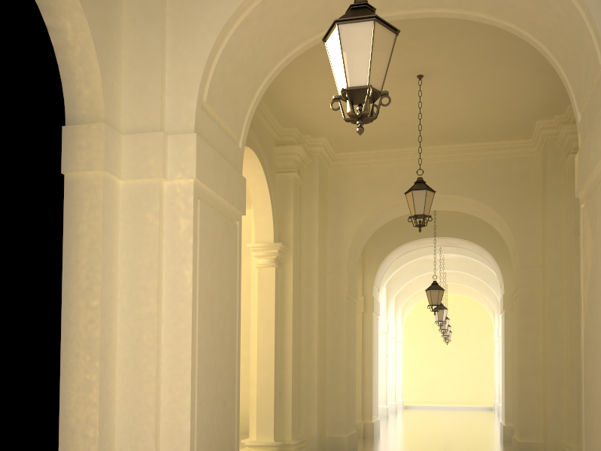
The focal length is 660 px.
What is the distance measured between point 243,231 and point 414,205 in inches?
397

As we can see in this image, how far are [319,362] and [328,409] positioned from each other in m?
1.29

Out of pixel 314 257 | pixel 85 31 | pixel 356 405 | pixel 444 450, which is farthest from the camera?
pixel 356 405

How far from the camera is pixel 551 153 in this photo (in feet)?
42.8

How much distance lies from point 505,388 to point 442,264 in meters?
10.5

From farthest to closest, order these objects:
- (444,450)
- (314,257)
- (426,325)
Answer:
1. (426,325)
2. (444,450)
3. (314,257)

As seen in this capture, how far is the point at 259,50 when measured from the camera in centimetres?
734

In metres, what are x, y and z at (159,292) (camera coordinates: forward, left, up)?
(6.11, 1.31, -0.62)

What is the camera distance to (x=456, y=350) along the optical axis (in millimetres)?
39063

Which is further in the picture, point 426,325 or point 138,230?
point 426,325

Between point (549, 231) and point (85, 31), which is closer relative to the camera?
point (85, 31)

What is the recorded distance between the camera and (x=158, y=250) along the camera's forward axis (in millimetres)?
6173

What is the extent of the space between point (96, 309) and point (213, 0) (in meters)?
3.10

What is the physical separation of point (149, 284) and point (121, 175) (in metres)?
1.07

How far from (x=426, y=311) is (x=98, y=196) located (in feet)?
117

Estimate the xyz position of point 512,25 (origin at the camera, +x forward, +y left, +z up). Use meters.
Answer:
(7.29, -2.19, 2.01)

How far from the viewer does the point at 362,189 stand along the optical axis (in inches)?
583

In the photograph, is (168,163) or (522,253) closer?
(168,163)

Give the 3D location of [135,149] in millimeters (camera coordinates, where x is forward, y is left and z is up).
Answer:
(6405, 1547, 691)

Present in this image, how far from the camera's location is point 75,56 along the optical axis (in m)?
6.25

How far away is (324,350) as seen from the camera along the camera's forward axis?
45.8 feet

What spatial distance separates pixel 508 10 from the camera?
704cm

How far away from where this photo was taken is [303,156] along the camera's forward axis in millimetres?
13614
